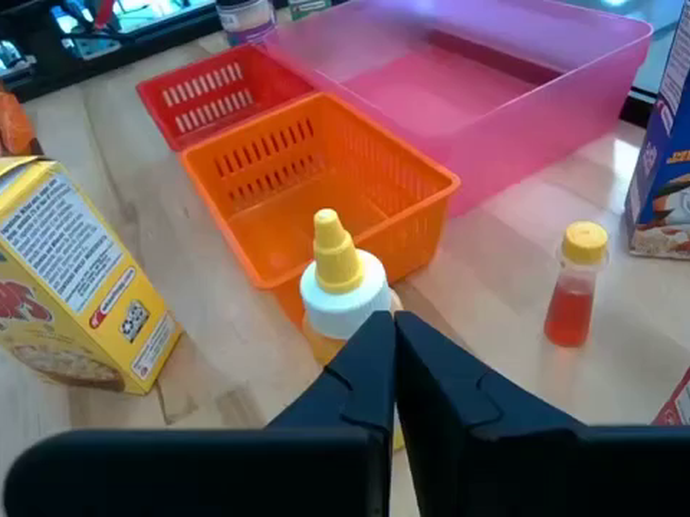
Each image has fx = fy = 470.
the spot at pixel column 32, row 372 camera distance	27 cm.
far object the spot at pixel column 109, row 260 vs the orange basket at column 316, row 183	The orange basket at column 316, row 183.
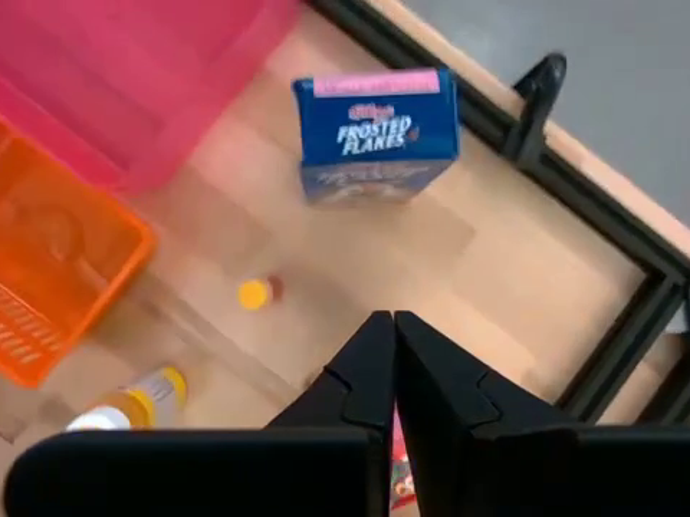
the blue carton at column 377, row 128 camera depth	20 cm.
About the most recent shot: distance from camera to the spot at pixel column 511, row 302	32 cm.
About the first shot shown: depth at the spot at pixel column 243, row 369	24 cm.
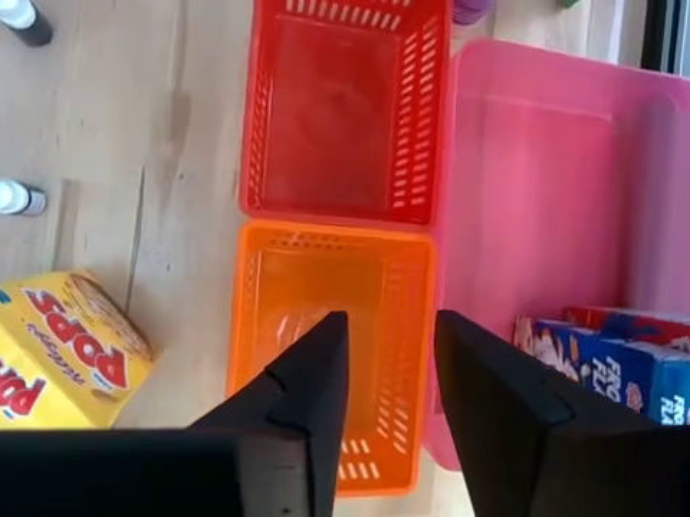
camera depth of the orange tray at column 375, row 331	32 cm.
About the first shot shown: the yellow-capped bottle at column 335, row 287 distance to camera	14 cm.
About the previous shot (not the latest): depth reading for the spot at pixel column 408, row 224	32 cm.
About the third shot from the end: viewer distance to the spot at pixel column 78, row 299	20 cm.
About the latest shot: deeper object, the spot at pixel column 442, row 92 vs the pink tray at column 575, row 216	The pink tray at column 575, row 216.
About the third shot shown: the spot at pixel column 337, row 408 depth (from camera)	8 cm.
